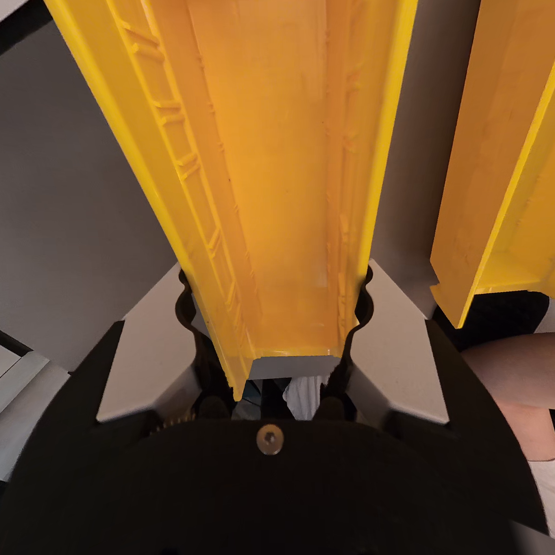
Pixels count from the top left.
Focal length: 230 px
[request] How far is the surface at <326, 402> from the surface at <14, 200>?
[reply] It's about 432mm.
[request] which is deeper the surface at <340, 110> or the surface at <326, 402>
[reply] The surface at <340, 110> is farther.
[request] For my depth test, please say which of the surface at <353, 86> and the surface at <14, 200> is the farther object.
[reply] The surface at <14, 200>, by depth.
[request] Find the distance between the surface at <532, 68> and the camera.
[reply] It's 116mm away.
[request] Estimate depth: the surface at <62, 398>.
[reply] 62mm from the camera.
